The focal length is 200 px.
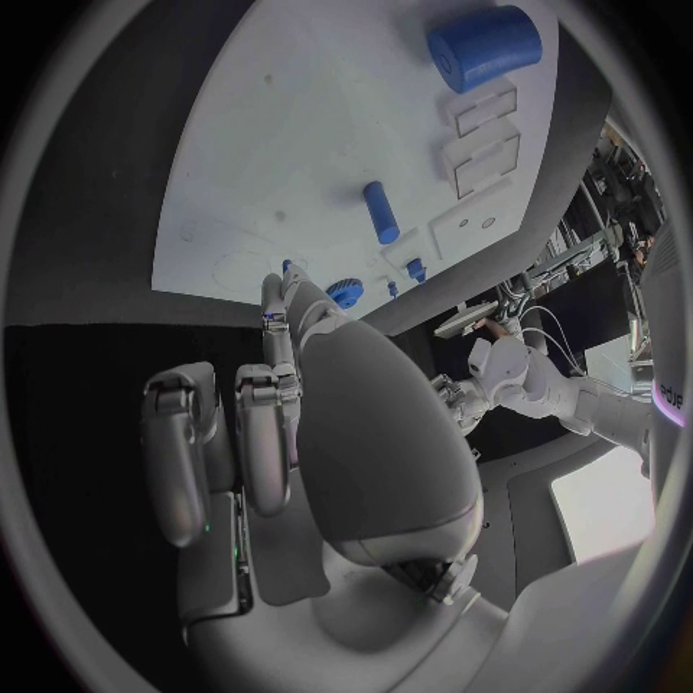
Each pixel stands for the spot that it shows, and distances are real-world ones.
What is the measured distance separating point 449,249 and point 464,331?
2.038 metres

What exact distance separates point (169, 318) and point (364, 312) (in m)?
0.354

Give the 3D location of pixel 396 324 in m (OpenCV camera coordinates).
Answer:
(0.184, -0.060, 0.637)

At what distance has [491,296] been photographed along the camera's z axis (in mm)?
1488

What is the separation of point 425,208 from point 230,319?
281mm

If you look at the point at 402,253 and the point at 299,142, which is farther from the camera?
the point at 402,253

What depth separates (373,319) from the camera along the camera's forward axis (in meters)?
0.494

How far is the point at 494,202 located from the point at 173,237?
1.100 ft

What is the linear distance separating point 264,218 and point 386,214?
95 millimetres

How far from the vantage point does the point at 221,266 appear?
0.164 metres

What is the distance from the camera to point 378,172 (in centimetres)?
12.8

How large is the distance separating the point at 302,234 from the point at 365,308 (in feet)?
0.818

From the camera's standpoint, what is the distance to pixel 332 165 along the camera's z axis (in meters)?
0.114

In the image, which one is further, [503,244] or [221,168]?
[503,244]

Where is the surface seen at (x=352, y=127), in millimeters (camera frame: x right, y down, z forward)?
(7, -109, 92)

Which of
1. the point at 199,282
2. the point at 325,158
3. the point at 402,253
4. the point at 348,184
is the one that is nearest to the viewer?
the point at 325,158

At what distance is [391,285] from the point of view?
29.1 cm

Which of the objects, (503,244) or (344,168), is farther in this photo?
(503,244)

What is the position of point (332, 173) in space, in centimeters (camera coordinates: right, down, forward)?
(-0.6, -10.0, 12.1)

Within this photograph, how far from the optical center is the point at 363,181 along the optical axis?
5.22 inches

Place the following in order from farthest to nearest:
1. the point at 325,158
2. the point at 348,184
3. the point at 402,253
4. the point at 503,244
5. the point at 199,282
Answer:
the point at 503,244 > the point at 402,253 > the point at 199,282 > the point at 348,184 > the point at 325,158

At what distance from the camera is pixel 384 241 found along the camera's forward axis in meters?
0.128

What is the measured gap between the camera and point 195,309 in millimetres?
202
